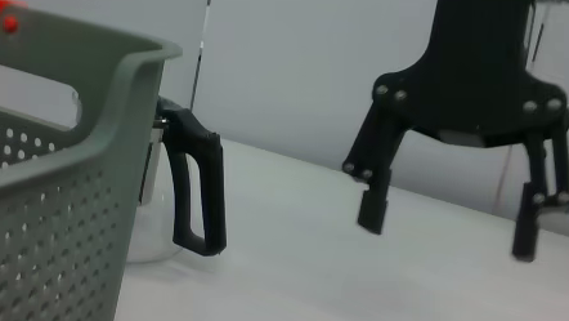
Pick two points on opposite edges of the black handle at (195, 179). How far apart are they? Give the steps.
True size ≈ 10.9 cm
Opposite edges: (187, 109), (205, 255)
Size in pixels = √((205 − 187)² + (255 − 109)²) = 147 px
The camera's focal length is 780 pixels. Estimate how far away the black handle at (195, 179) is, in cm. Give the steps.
Depth = focal length × true size ÷ size in pixels = 780 × 10.9 ÷ 147 = 57.8 cm
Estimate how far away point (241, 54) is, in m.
0.989
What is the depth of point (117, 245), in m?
0.379
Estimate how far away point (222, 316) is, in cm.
53.3
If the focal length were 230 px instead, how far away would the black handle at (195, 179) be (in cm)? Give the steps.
Depth = focal length × true size ÷ size in pixels = 230 × 10.9 ÷ 147 = 17.1 cm
